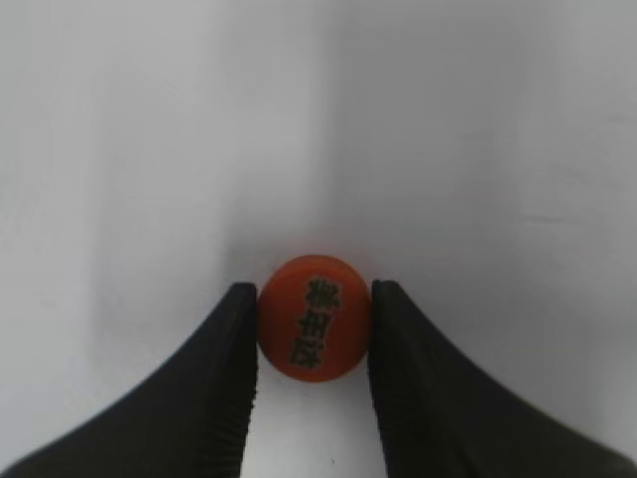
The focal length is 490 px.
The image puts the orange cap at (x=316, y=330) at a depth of 114 millimeters.
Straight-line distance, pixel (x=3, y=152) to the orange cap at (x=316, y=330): 81 millimeters.
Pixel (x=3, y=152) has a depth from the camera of 110 millimeters.
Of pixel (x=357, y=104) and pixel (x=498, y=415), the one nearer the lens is pixel (x=498, y=415).
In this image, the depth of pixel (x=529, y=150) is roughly 108 millimeters.
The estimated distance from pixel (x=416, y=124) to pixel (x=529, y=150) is 25 millimeters.
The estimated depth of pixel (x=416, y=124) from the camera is 109 millimeters.
